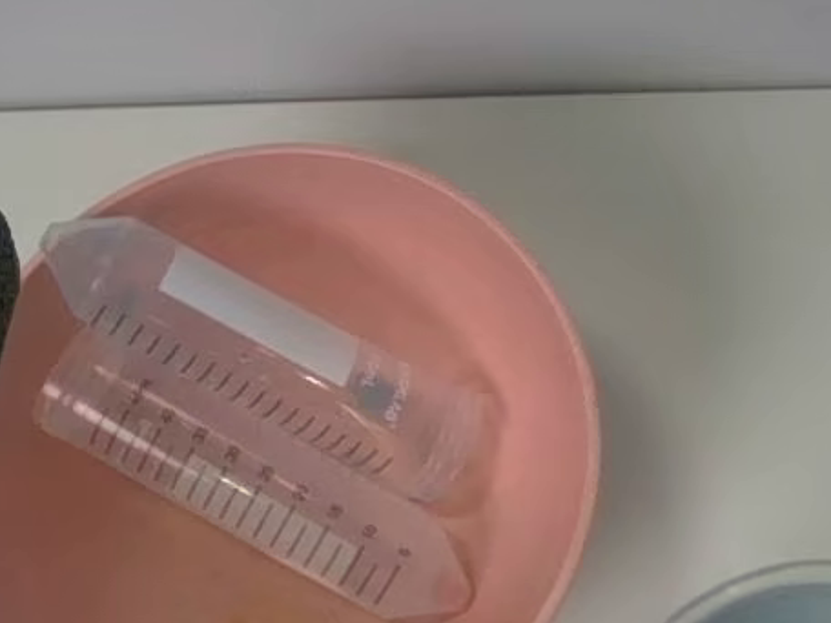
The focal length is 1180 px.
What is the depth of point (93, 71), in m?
0.376
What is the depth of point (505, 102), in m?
0.376
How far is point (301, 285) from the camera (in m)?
0.318
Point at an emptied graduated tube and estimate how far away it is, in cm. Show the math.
Location: (168, 434)
Endpoints: (53, 370), (469, 601)
Apparent span = sqrt((469 - 53)**2 + (601 - 370)**2) = 476 px
Actual span ~ 11.6 cm
Distance = focal length * actual span / apparent span = 1180 * 11.6 / 476 = 28.8 cm
